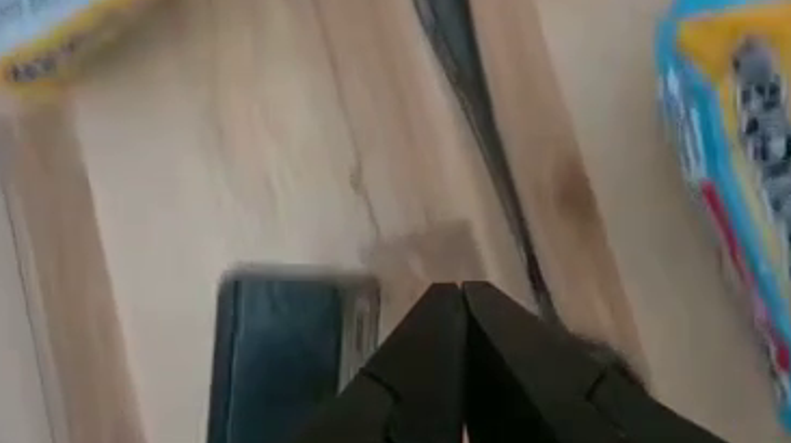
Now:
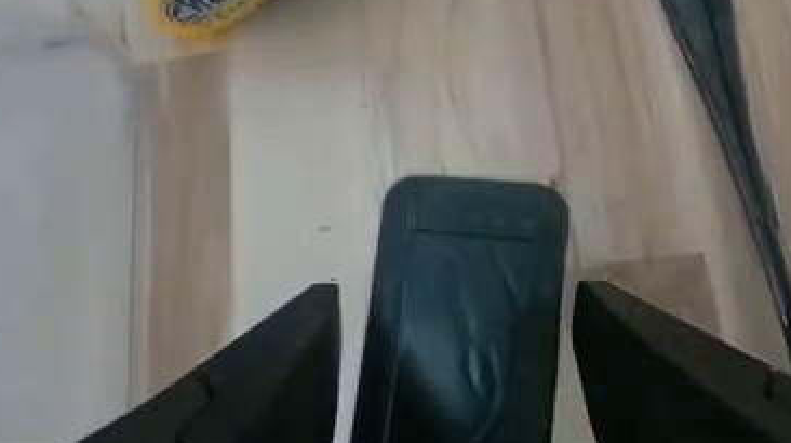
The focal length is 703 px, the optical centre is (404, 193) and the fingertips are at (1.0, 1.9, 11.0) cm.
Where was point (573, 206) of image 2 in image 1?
[371, 196]
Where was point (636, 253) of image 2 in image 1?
[421, 227]
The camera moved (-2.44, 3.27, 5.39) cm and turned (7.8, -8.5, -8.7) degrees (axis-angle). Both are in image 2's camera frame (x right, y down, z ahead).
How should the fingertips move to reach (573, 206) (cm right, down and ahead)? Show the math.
Same point in image 1: (371, 196)
Lens distortion: small
With the camera's turn undone = (371, 196) rotated by (-7.8, 8.5, 8.7) degrees = (468, 295)
Parallax in x = 468 - 573 = -105 px
Pixels from centre = 468 - 404 = 64 px
Depth = (focal length × move right - pixels from centre × move ahead) / parallax = (703 × (-2.44) - 64 × 5.39) / (-105) = (-1715.32 - 344.96) / (-105) = -2060.28 / (-105) = 19.6 cm
Right of the camera = (x - centre x) × depth / focal length = (573 - 404) × 19.6 / 703 = 4.7 cm
Down from the camera = (y - centre y) × depth / focal length = (206 - 193) × 19.6 / 703 = 0.4 cm
From the fingertips = (right, down, depth) - fingertips = (4.7, 0.4, 19.6) - (1.0, 1.9, 11.0) = (3.7, -1.5, 8.6) cm
Is that point where the fingertips would close? no
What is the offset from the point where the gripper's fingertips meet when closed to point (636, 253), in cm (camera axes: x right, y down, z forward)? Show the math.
Same point in image 1: (421, 227)
Lens distortion: small
With the camera's turn undone = (421, 227) rotated by (-7.8, 8.5, 8.7) degrees = (514, 336)
Parallax in x = 514 - 636 = -122 px
Pixels from centre = 514 - 404 = 110 px
Depth = (focal length × move right - pixels from centre × move ahead) / parallax = (703 × (-2.44) - 110 × 5.39) / (-122) = (-1715.32 - 592.9) / (-122) = -2308.22 / (-122) = 18.9 cm
Right of the camera = (x - centre x) × depth / focal length = (636 - 404) × 18.9 / 703 = 6.2 cm
Down from the camera = (y - centre y) × depth / focal length = (253 - 193) × 18.9 / 703 = 1.6 cm
From the fingertips = (right, down, depth) - fingertips = (6.2, 1.6, 18.9) - (1.0, 1.9, 11.0) = (5.2, -0.3, 7.9) cm
Is that point where the fingertips would close? no
